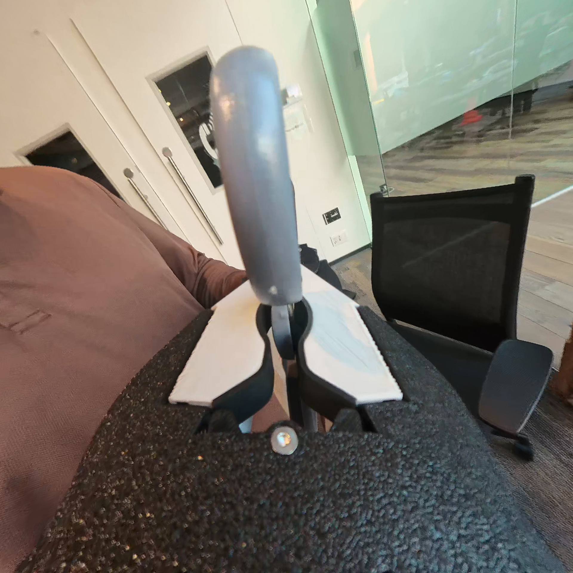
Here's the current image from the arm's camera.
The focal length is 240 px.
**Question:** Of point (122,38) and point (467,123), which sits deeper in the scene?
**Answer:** point (467,123)

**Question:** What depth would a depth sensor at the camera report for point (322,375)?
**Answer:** 0.2 ft

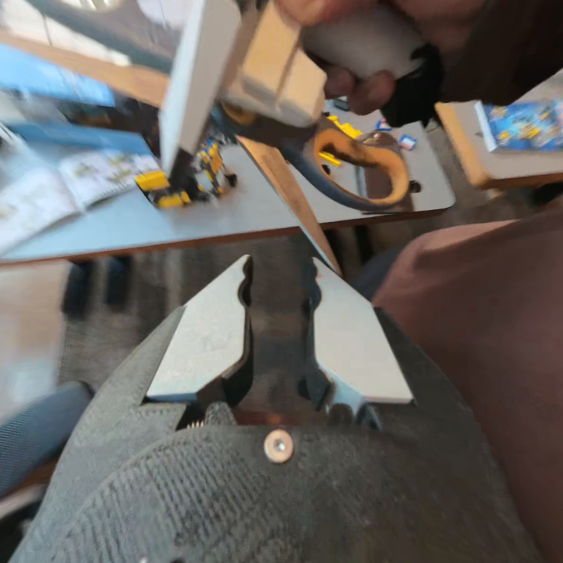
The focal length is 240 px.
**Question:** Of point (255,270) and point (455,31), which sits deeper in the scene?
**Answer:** point (255,270)

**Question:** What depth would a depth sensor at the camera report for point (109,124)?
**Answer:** 1.8 ft

